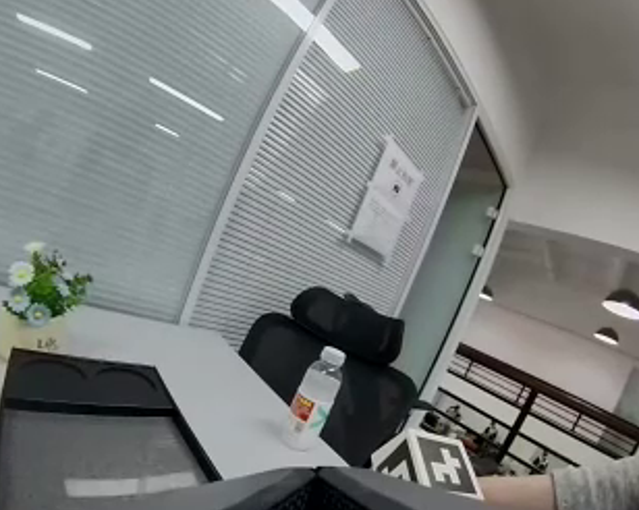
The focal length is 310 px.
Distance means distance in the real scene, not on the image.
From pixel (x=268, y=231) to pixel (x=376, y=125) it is 66.5 centimetres.
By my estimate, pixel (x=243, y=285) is 105.5 centimetres from the camera.
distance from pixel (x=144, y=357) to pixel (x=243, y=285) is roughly 49.5 centimetres
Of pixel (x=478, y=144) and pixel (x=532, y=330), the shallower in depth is pixel (x=478, y=144).
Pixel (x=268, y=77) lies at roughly 96.3 centimetres from the camera.
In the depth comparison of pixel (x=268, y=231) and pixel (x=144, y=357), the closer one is pixel (x=144, y=357).
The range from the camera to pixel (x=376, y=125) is 130.5 centimetres.
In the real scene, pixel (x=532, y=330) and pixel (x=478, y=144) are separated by 392.2 centimetres, point to point.
